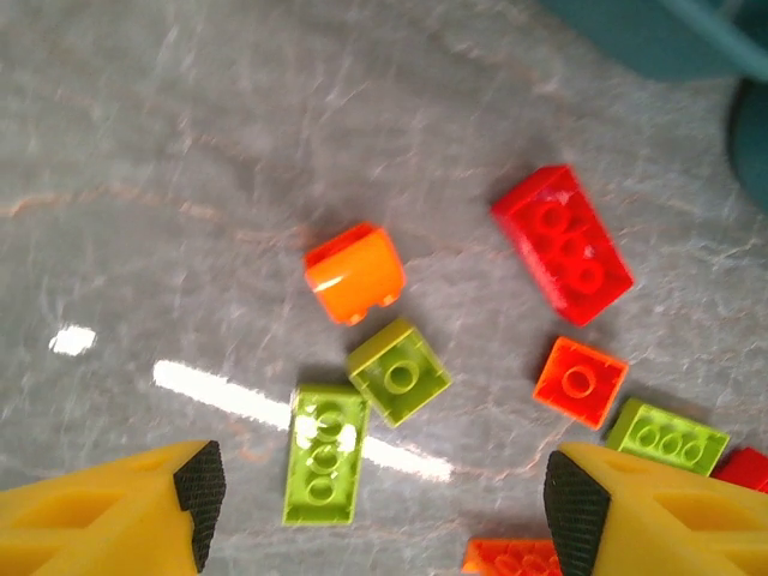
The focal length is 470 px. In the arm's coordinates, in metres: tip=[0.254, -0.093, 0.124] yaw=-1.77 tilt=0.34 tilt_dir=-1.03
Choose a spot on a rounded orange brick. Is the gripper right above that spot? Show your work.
Rounded orange brick: at (357, 274)
Spot straight below the gripper: (318, 311)
Offset right in the picture ≈ 0.012 m
Offset up in the picture ≈ 0.022 m
Picture right, in the arm's axes = (cos(yaw), sin(yaw)) = (cos(-1.77), sin(-1.77)) = (-0.198, -0.980)
Picture up, in the arm's axes = (-sin(yaw), cos(yaw)) = (0.980, -0.198)
Move = offset right × picture right + offset up × picture up = 0.012 × (-0.198, -0.980) + 0.022 × (0.980, -0.198) = (0.019, -0.016) m
Goal = tip + move = (0.254, -0.093) + (0.019, -0.016) = (0.273, -0.109) m
Length of the move = √(0.019² + (-0.016)²) = 0.025 m
Lined up (within 0.02 m)? 0.025 ≥ 0.02, so no
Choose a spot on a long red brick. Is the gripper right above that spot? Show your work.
Long red brick: at (564, 244)
Spot straight below the gripper: (318, 311)
Offset right in the picture ≈ 0.104 m
Offset up in the picture ≈ 0.027 m
Picture right, in the arm's axes = (cos(yaw), sin(yaw)) = (cos(-1.77), sin(-1.77)) = (-0.198, -0.980)
Picture up, in the arm's axes = (-sin(yaw), cos(yaw)) = (0.980, -0.198)
Move = offset right × picture right + offset up × picture up = 0.104 × (-0.198, -0.980) + 0.027 × (0.980, -0.198) = (0.006, -0.107) m
Goal = tip + move = (0.254, -0.093) + (0.006, -0.107) = (0.260, -0.200) m
Length of the move = √(0.006² + (-0.107)²) = 0.107 m
Lined up (within 0.02 m)? 0.107 ≥ 0.02, so no
